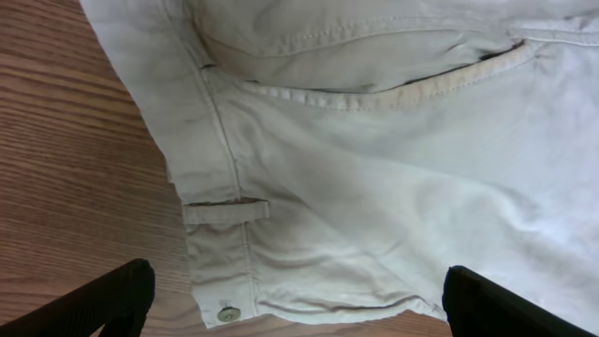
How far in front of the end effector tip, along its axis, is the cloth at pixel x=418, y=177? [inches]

5.3 inches

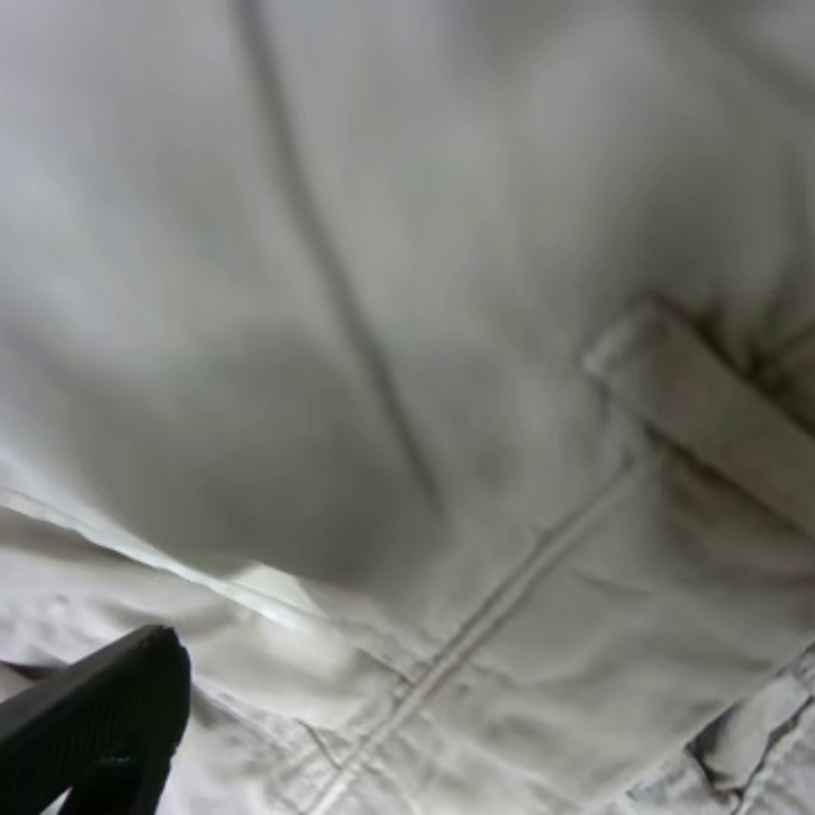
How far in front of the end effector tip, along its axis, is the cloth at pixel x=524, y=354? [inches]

1.3 inches

